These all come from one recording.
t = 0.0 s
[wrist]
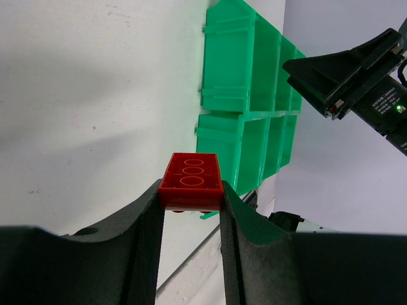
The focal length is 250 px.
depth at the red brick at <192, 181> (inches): 5.0
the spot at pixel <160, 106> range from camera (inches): 12.5
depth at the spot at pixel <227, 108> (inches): 14.2
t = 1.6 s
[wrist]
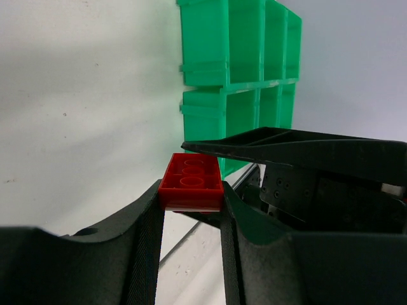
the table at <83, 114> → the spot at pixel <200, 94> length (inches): 6.6
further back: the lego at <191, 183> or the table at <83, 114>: table
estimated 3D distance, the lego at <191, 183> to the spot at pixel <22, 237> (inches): 3.7
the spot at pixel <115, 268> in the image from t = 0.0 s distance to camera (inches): 2.5
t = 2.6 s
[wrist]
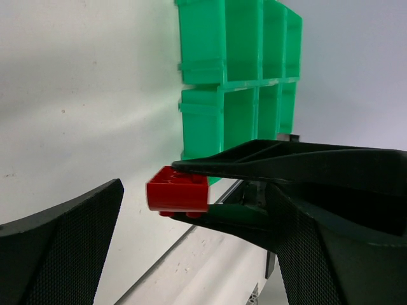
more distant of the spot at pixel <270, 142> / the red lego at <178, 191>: spot at pixel <270, 142>
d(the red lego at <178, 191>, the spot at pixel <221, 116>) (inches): 9.6
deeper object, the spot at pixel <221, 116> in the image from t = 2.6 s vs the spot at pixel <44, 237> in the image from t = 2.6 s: spot at pixel <221, 116> in the image from t = 2.6 s
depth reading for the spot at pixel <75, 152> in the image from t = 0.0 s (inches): 9.1
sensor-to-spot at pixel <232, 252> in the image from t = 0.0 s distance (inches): 3.2
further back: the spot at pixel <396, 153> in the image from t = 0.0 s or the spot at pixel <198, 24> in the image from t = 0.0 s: spot at pixel <396, 153> in the image from t = 0.0 s
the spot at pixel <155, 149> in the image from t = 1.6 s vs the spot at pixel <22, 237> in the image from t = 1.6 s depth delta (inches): 12.8
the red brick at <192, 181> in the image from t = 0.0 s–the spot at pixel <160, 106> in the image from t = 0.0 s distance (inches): 8.3
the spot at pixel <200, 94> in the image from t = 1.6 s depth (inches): 14.4
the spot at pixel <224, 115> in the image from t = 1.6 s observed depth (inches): 13.8
